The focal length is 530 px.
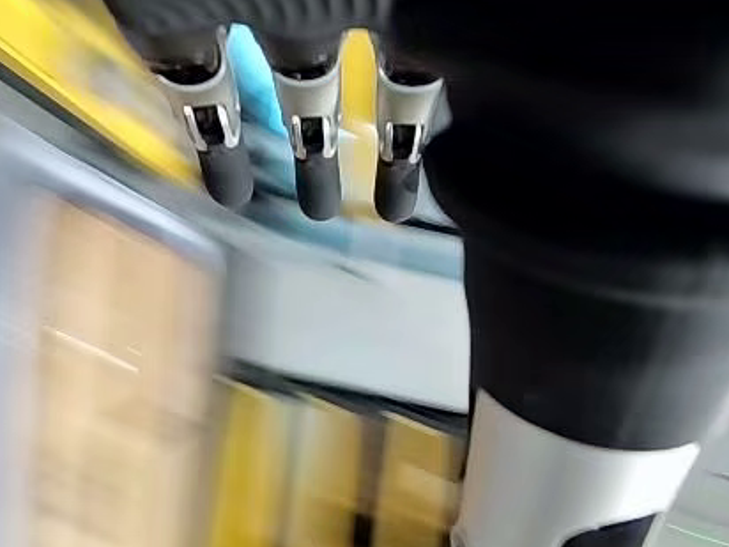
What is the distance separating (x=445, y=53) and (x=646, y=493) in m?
0.08

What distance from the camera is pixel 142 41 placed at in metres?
0.09

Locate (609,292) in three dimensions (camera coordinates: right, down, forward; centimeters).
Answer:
(3.0, 0.2, 6.4)

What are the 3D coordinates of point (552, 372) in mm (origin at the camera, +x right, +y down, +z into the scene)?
(29, 15, 79)

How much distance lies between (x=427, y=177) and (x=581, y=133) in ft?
0.08

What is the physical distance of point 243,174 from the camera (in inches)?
5.99

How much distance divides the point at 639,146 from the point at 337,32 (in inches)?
1.49

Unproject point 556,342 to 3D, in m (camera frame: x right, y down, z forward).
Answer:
(0.028, 0.010, 0.075)

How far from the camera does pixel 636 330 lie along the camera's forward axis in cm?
6.7

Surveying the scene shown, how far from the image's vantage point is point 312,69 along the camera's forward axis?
127 mm

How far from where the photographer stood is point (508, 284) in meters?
0.07

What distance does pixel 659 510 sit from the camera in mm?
97

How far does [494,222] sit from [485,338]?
27 millimetres

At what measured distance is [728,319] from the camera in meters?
0.06

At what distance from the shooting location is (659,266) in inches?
2.35

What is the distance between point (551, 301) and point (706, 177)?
2.2 centimetres

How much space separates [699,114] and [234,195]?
123mm

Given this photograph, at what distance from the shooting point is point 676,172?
55mm
